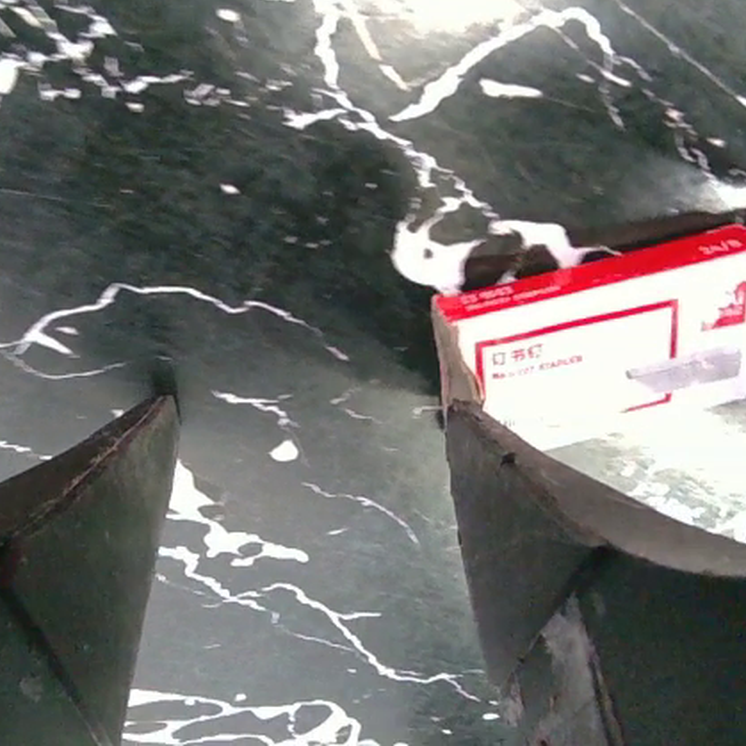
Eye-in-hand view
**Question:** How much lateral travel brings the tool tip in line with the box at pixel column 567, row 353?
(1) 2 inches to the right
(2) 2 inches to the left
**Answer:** 1

